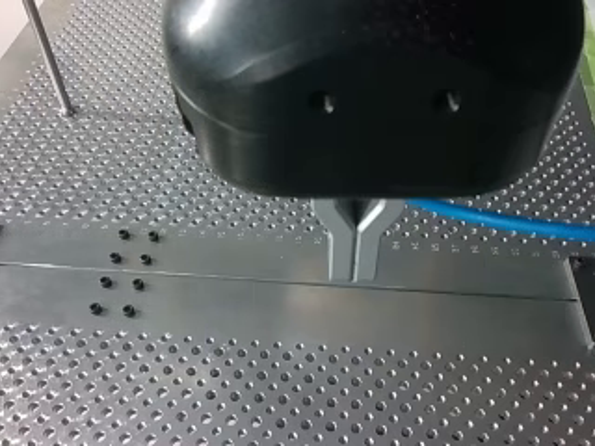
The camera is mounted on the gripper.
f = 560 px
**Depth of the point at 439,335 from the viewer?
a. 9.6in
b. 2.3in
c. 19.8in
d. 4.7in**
c

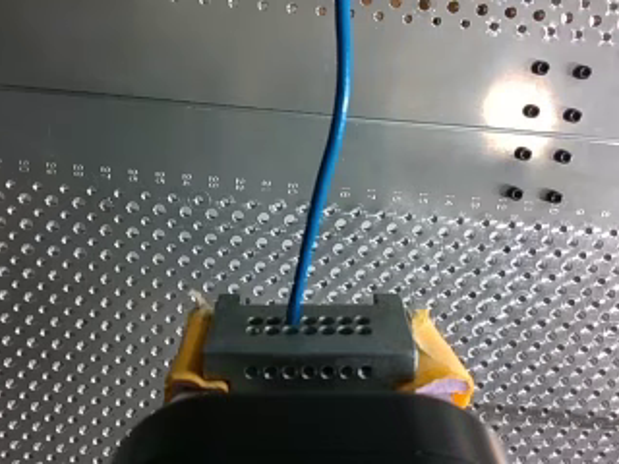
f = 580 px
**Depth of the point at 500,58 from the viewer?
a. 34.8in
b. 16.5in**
b

